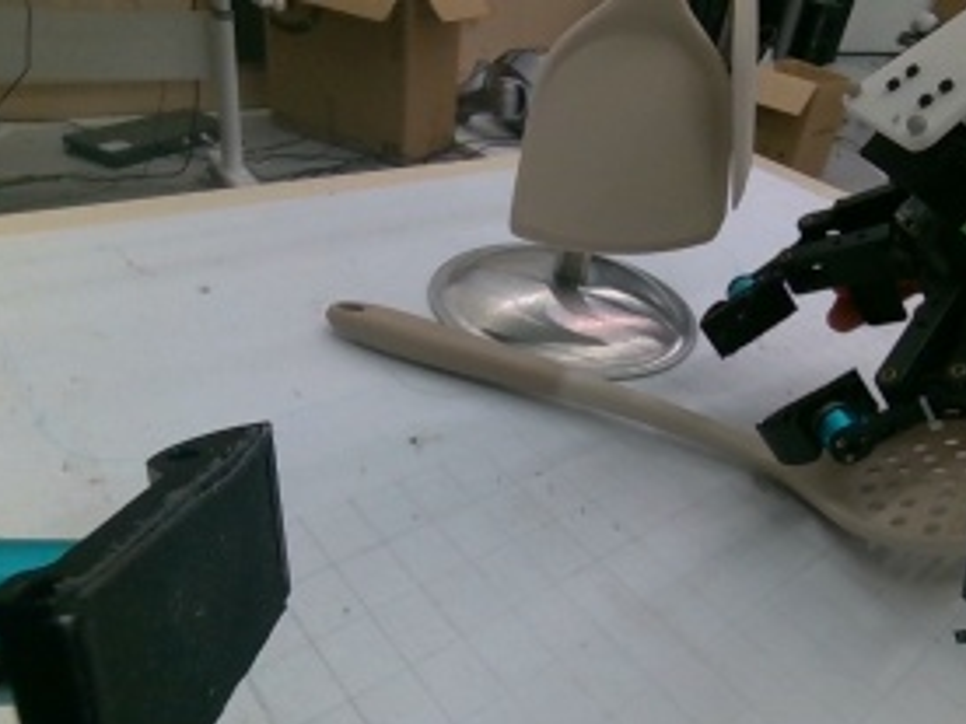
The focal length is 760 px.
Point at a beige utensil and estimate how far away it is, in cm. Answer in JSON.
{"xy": [897, 498], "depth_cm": 31.0}
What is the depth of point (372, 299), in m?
0.401
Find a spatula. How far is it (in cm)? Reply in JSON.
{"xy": [624, 162], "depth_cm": 31.9}
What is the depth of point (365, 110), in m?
2.286
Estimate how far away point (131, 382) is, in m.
0.314
